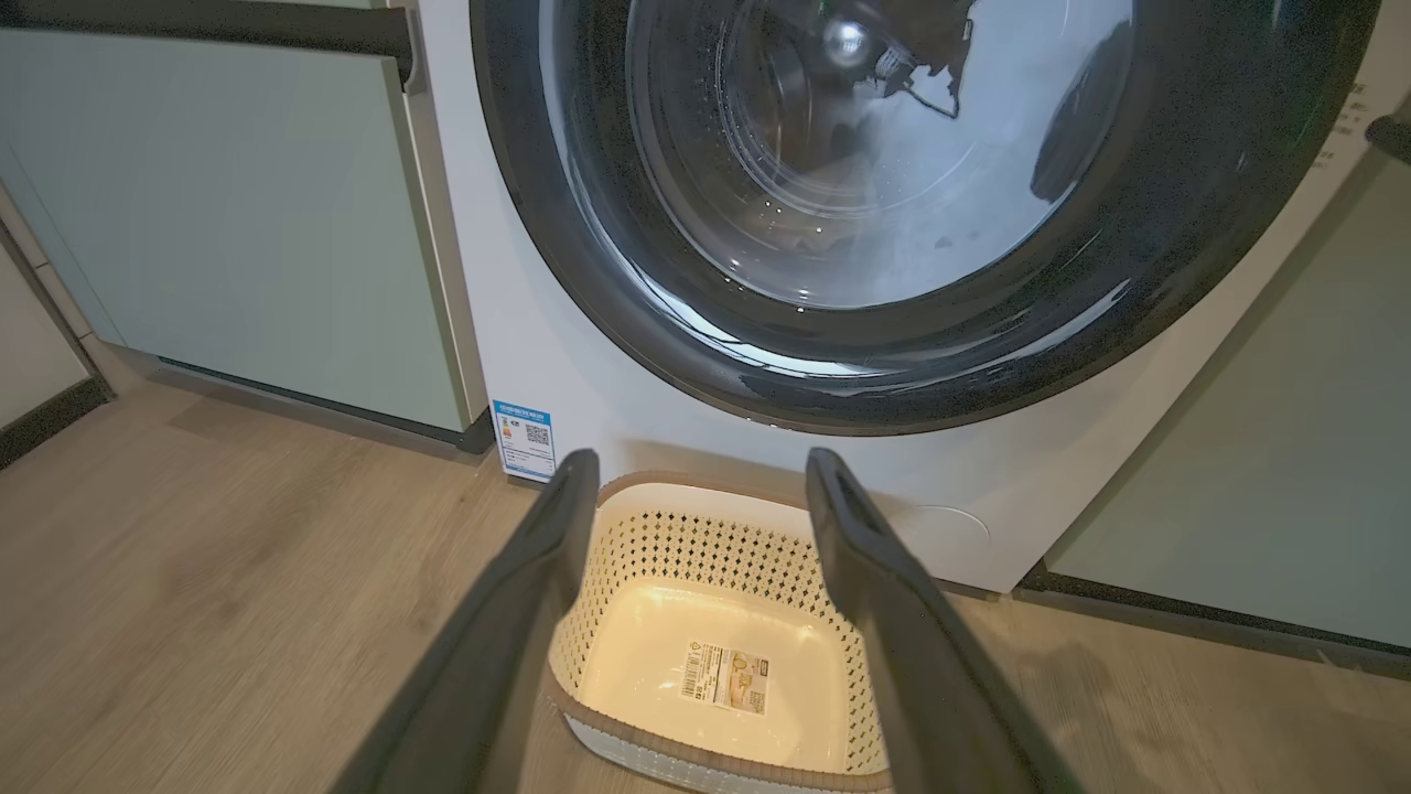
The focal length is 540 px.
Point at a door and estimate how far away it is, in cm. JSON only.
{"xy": [883, 375], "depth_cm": 40.3}
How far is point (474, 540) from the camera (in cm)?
62.2
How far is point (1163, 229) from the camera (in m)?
0.296
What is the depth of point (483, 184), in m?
0.419
